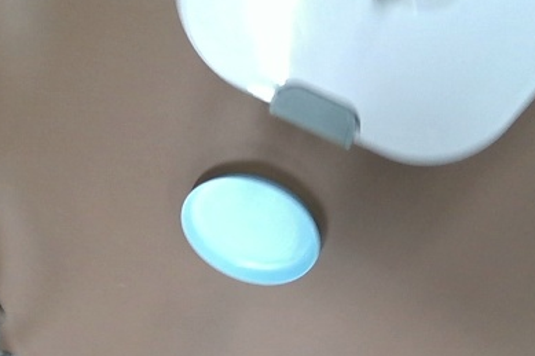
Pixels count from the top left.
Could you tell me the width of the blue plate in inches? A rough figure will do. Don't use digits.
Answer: Seven inches
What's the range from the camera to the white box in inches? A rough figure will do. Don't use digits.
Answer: Thirteen inches
